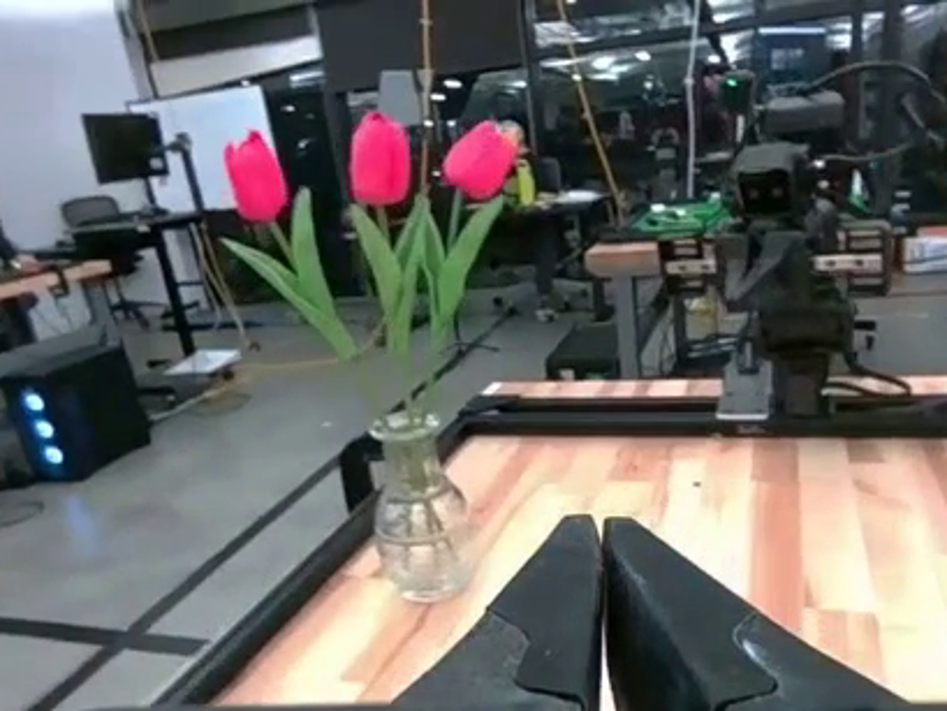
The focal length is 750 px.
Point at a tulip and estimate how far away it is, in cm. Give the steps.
Location: (260, 188)
Endpoints: (247, 139), (267, 222)
Size in the image = √((267 − 247)² + (222 − 139)²) = 85 px
Real size ≈ 4.7 cm
Depth = focal length × real size / size in the image = 750 × 4.7 / 85 = 41.5 cm
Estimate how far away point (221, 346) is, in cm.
500.9
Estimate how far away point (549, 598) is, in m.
0.078
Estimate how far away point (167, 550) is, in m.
2.559
